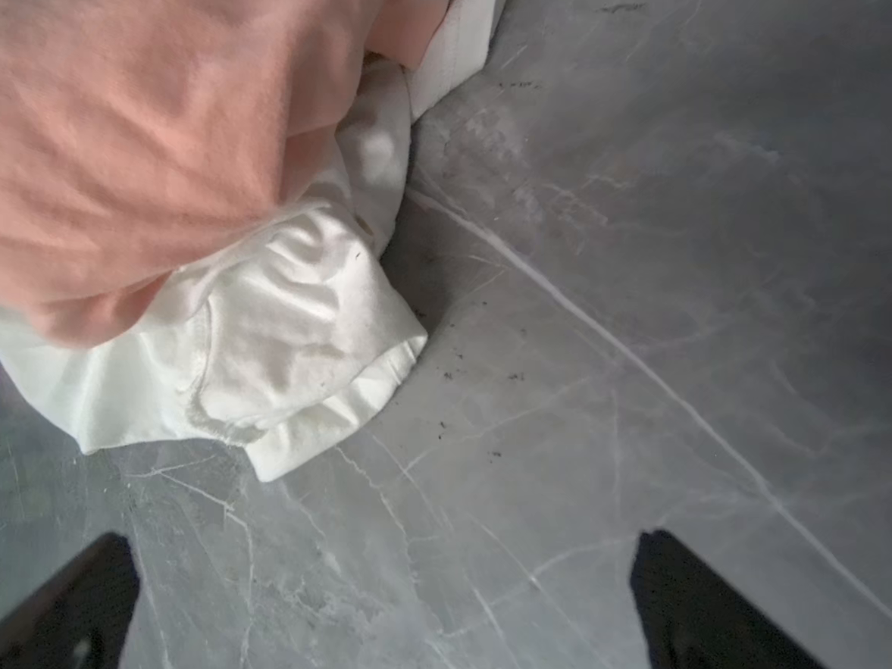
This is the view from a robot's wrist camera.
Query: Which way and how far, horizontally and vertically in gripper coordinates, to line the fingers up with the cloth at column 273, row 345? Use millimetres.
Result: left: 38 / down: 27
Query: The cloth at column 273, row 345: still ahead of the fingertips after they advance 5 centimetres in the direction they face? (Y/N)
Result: Y
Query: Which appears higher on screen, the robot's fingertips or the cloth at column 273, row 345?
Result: the cloth at column 273, row 345
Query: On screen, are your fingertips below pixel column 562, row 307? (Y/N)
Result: Y
